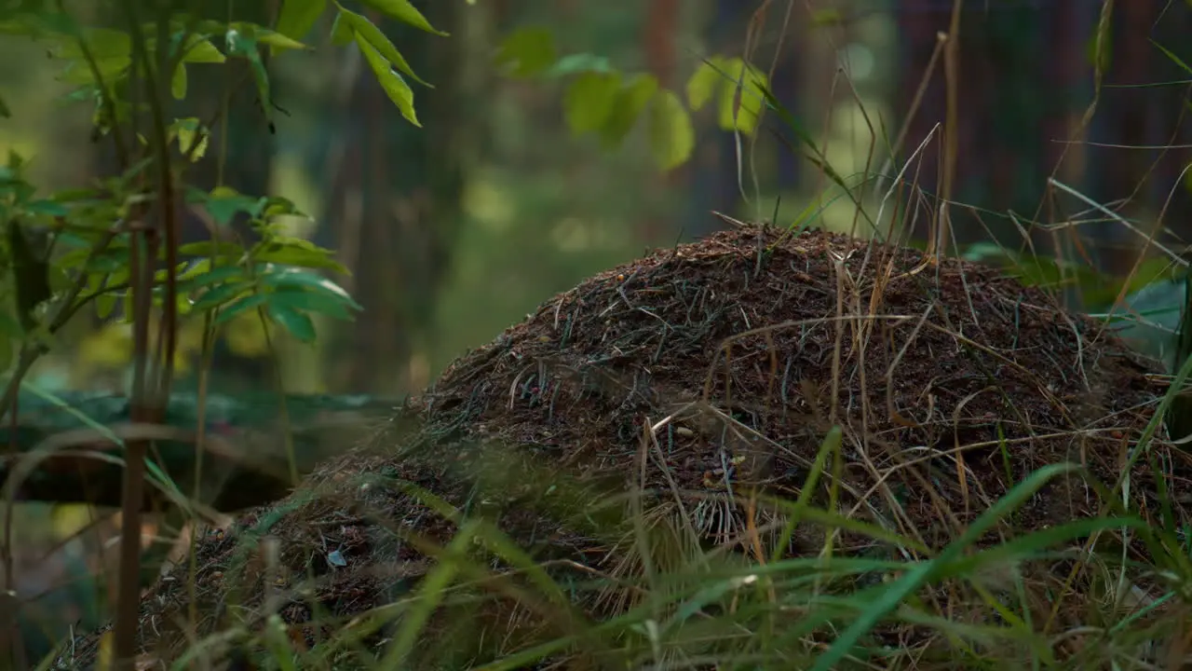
What distance separates the sunlit leaf at pixel (306, 283) from the camera?
1125 millimetres.
